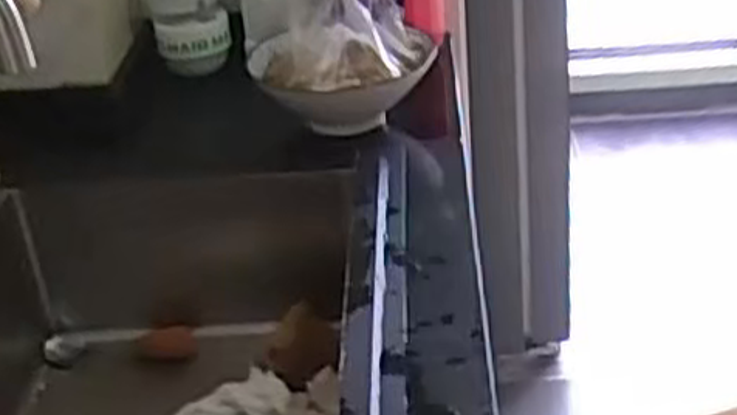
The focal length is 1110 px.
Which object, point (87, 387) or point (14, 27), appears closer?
point (14, 27)

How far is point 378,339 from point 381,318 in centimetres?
3.5

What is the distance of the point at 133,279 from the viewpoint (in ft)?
4.112

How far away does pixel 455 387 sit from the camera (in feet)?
2.581

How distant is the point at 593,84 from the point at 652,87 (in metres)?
0.143

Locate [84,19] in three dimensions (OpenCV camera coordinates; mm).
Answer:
(-292, -194, 1145)

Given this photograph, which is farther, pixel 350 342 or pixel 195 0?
pixel 195 0

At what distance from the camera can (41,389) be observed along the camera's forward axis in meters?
1.103

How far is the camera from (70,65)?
1158mm

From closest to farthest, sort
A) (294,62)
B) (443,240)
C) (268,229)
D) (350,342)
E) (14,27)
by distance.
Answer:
(14,27)
(350,342)
(443,240)
(294,62)
(268,229)

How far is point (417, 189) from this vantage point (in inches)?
41.02

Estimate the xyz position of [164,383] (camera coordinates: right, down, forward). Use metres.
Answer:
(-0.199, 0.172, 1.087)

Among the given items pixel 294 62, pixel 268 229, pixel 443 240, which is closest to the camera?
pixel 443 240

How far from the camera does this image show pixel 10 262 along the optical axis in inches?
41.73

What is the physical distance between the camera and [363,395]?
0.784m

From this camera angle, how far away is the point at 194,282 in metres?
1.273

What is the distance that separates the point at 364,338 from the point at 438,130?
0.391 meters

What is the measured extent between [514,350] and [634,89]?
2.764 feet

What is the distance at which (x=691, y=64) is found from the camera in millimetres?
2467

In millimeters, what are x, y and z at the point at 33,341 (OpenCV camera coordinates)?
(-339, 135, 1123)

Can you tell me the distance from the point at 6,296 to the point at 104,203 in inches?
5.13

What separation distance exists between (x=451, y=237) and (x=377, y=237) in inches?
2.58

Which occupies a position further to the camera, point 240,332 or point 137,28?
point 137,28
